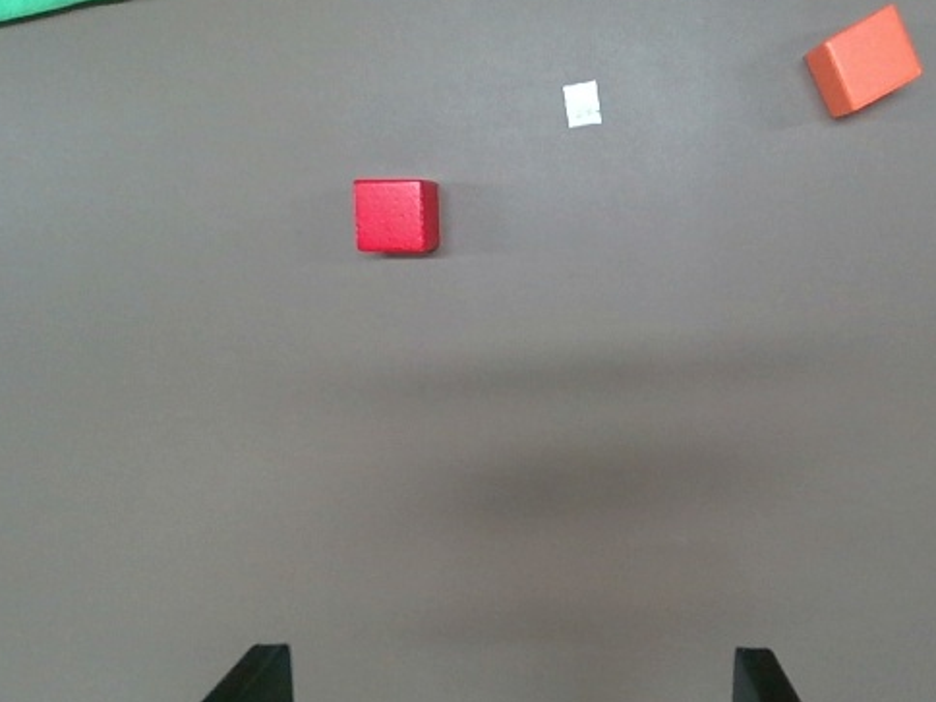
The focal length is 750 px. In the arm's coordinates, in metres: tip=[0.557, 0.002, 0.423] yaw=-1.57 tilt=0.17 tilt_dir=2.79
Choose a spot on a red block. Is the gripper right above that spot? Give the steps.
Red block: pixel (395, 209)
Going straight down, the gripper lands at: (582, 322)
Offset right in the picture ≈ -0.126 m
Offset up in the picture ≈ 0.089 m
Picture right, in the arm's axes = (cos(yaw), sin(yaw)) = (cos(-1.57), sin(-1.57)) = (0.001, -1.000)
Picture up, in the arm's axes = (-sin(yaw), cos(yaw)) = (1.000, 0.001)
Move = offset right × picture right + offset up × picture up = -0.126 × (0.001, -1.000) + 0.089 × (1.000, 0.001) = (0.089, 0.126) m
Target = tip + move = (0.557, 0.002) + (0.089, 0.126) = (0.646, 0.128) m
Distance to move = √(0.089² + 0.126²) = 0.154 m
Lined up (within 0.02 m)? 0.154 ≥ 0.02, so no
